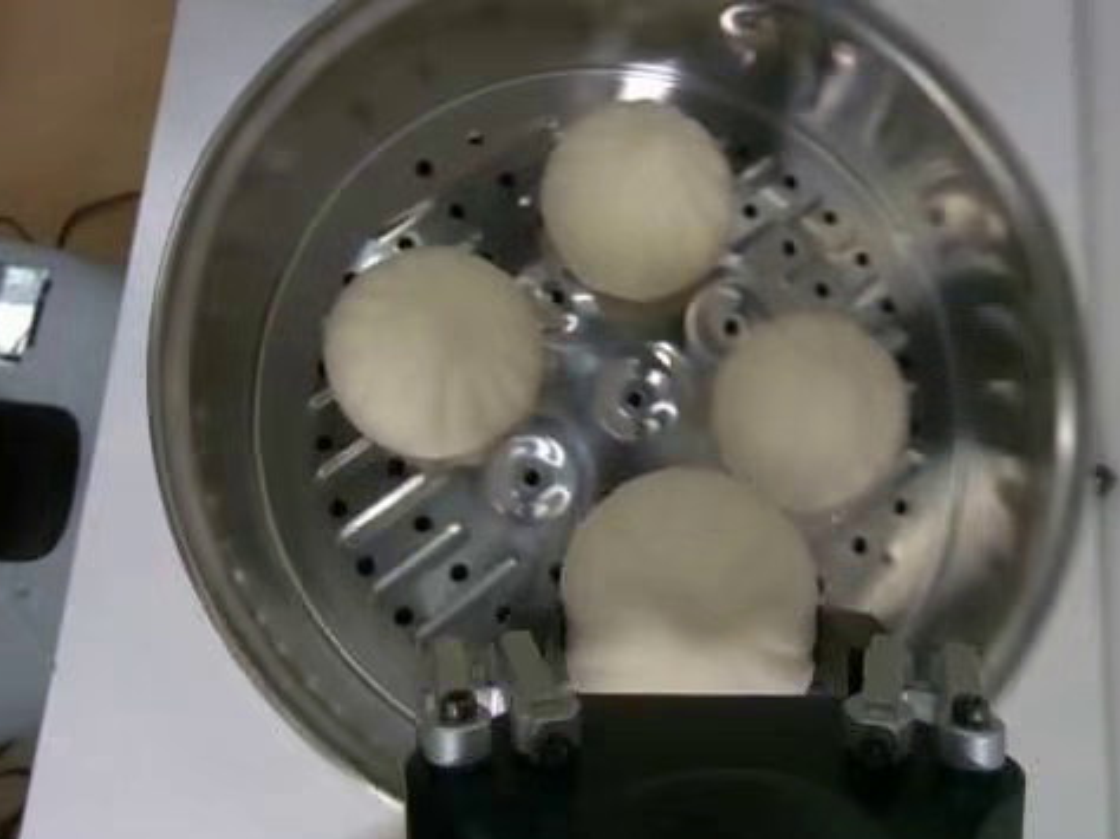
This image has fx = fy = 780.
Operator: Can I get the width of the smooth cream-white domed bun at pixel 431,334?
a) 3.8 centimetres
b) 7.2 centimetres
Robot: b) 7.2 centimetres
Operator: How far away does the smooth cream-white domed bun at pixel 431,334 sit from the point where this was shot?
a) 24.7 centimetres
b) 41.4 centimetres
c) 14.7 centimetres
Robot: a) 24.7 centimetres
